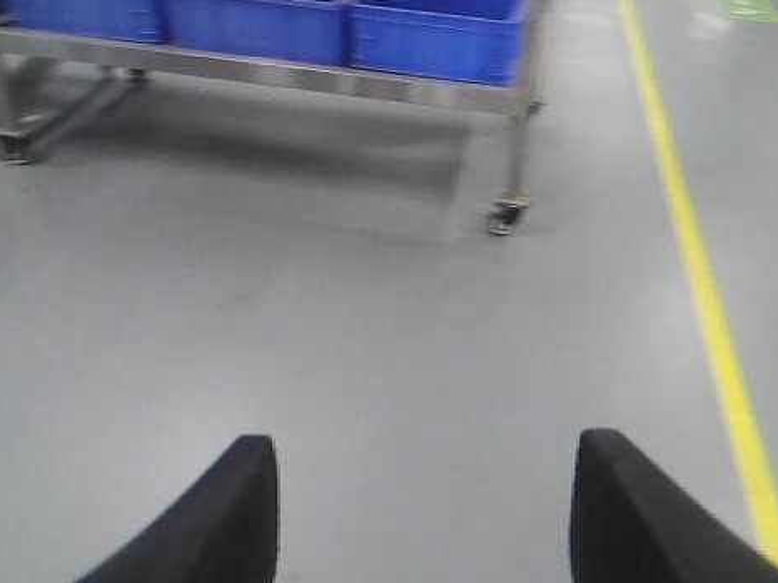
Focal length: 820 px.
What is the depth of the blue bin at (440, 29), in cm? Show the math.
Real span ≈ 41.4 cm
Opposite edges: (353, 20), (520, 38)
Span in the image = √((520 - 353)² + (38 - 20)²) = 168 px
Distance = focal length × real span / span in the image = 820 × 41.4 / 168 = 202.1 cm
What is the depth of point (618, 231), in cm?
225.7
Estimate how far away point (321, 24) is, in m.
2.027
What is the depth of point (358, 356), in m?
1.741
